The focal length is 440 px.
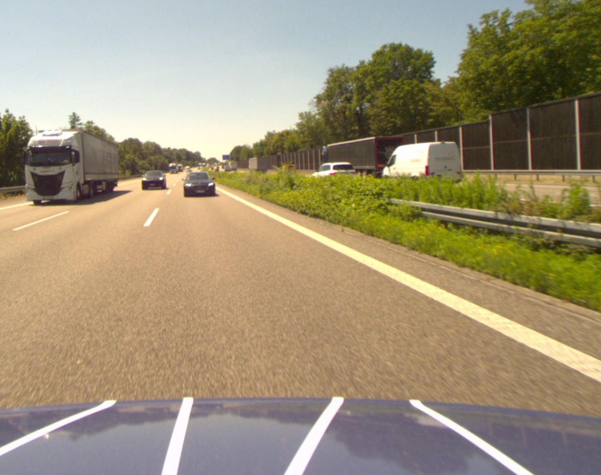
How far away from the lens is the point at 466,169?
23.0 meters

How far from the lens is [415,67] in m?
84.3

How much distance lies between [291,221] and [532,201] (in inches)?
249

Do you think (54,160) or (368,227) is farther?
(54,160)

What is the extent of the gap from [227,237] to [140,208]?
948 centimetres

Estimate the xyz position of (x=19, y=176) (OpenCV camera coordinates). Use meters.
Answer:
(-23.49, -4.76, 32.17)

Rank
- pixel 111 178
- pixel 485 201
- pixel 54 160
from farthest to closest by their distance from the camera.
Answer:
pixel 111 178 → pixel 54 160 → pixel 485 201

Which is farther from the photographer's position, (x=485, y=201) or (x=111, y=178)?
(x=111, y=178)

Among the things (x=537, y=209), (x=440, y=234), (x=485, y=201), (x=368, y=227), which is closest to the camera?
(x=537, y=209)

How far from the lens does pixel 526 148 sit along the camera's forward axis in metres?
37.6

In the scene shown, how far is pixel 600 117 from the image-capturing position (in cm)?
3189

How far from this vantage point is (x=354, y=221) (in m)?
11.6

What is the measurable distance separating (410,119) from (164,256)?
51014mm

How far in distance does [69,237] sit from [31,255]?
241cm

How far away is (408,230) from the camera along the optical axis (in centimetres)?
985

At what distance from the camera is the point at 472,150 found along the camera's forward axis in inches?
903

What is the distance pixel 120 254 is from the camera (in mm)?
8489

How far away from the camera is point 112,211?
1725 cm

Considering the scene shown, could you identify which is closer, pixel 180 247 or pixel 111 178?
pixel 180 247

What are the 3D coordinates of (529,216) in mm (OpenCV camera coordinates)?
(3279, -396, 7856)

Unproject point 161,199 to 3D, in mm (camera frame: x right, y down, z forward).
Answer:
(-8141, -2143, 24394)

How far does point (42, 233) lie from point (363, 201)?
28.8 ft

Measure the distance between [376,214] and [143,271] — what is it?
672cm
